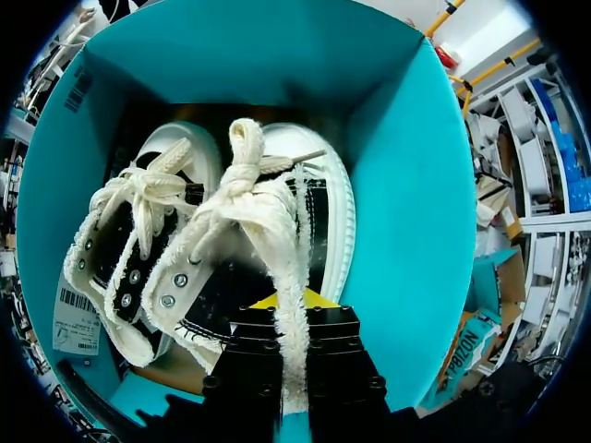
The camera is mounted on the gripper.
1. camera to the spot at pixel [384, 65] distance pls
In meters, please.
0.11 meters
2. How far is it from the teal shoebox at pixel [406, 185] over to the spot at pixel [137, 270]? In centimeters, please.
18 centimeters
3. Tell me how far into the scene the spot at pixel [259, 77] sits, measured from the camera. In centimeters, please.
14 centimeters
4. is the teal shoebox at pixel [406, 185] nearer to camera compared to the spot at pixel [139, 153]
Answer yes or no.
Yes
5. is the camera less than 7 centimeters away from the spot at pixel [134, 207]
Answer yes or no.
No
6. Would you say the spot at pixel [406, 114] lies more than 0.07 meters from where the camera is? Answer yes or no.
Yes
